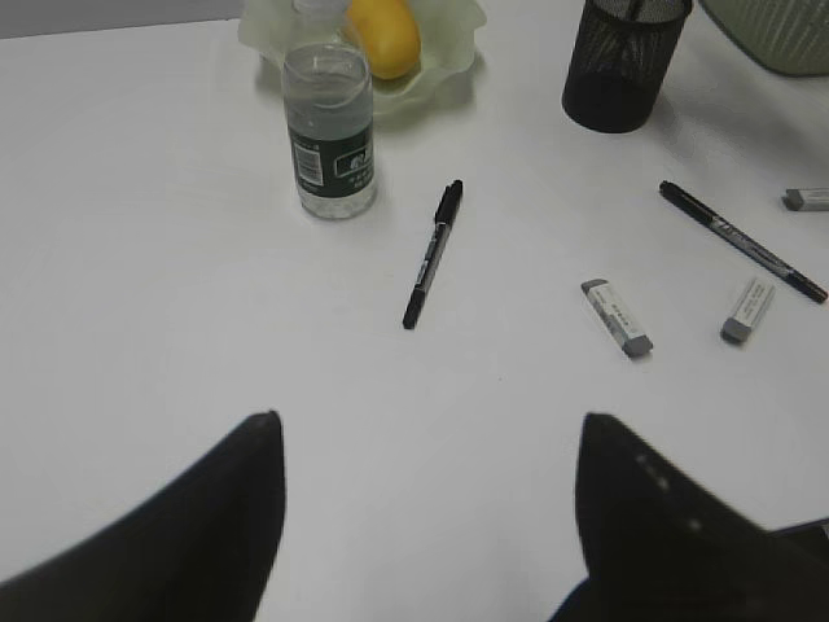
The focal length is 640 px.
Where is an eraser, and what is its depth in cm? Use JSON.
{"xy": [617, 319], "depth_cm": 41.8}
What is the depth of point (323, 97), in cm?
39.6
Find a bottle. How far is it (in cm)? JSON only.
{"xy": [330, 144], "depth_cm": 41.9}
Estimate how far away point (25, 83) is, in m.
0.57
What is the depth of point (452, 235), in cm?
47.3
